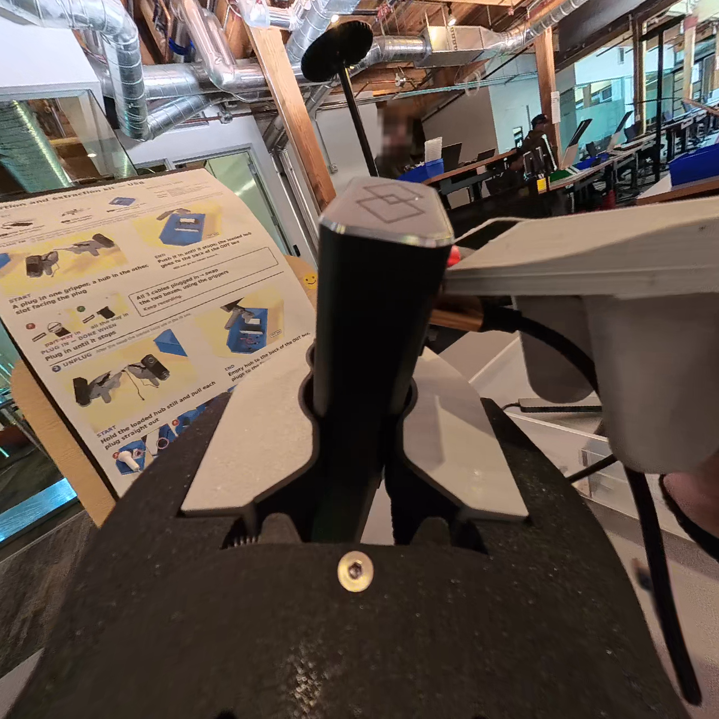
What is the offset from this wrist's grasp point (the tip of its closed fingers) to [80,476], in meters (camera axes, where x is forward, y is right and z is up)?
(0.143, -0.264, -0.120)

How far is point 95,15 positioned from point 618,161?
18.585 feet

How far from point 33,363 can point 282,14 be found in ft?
10.398

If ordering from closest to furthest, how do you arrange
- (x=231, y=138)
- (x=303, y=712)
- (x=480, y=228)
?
(x=303, y=712), (x=480, y=228), (x=231, y=138)

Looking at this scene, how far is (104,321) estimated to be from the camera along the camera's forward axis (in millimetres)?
315

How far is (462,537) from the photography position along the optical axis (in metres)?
0.064

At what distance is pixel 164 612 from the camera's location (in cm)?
4.4

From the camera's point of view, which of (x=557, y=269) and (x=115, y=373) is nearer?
(x=557, y=269)

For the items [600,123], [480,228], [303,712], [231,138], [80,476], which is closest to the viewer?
[303,712]

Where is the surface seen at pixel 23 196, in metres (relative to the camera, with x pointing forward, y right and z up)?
(0.371, -0.413, 0.200)

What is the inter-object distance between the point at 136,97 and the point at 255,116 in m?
1.818

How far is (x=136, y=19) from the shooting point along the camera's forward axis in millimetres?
2775

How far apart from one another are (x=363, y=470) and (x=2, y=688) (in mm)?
614

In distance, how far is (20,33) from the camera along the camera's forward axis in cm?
167.7

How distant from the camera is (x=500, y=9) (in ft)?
14.421

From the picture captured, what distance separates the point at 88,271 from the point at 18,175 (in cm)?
473.2

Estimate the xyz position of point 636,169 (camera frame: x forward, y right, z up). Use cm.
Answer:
(438.8, 403.4, 277.0)

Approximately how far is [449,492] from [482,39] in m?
6.260

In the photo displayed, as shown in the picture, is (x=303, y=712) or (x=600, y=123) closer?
(x=303, y=712)

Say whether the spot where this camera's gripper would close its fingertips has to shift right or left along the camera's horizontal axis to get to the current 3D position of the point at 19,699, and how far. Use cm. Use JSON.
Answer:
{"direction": "left", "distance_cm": 4.4}

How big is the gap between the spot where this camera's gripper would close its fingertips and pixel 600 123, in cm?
726.3

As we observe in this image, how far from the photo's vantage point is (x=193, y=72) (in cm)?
263.0

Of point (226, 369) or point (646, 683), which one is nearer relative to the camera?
point (646, 683)

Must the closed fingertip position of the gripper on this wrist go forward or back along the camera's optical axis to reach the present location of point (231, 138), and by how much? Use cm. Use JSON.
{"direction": "forward", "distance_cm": 334.1}

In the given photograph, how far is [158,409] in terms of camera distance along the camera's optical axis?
32.0cm

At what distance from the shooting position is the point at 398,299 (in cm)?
6.0

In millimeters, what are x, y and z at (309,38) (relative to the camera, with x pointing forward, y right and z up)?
(2634, -440, 2804)
